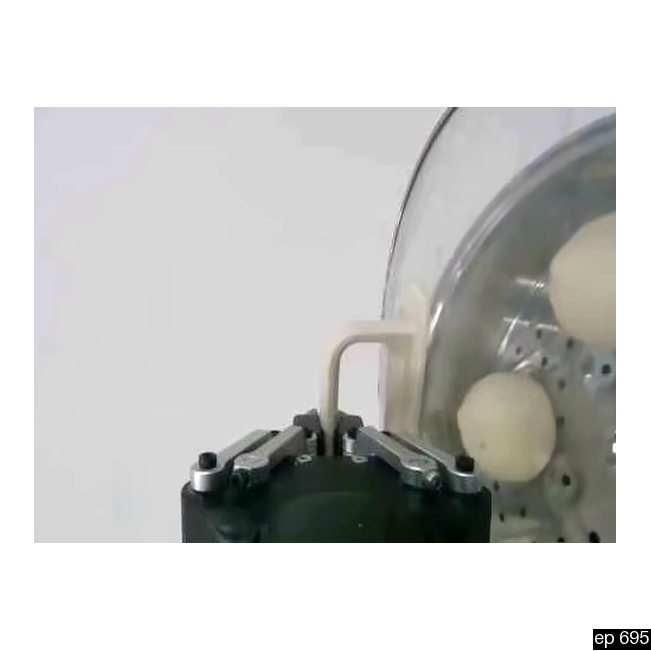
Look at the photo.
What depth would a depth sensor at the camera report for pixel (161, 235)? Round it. 18 in from the camera.
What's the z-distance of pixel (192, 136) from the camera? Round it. Looks like 18 in.
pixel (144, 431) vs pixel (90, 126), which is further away The more distant is pixel (144, 431).
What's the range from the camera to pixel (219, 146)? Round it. The depth is 18 in.
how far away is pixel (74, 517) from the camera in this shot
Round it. Around 20 in.
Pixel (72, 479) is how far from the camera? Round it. It's about 19 in away.
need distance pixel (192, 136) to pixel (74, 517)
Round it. Roughly 20 in in a straight line.
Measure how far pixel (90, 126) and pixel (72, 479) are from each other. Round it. Estimated: 17 in.
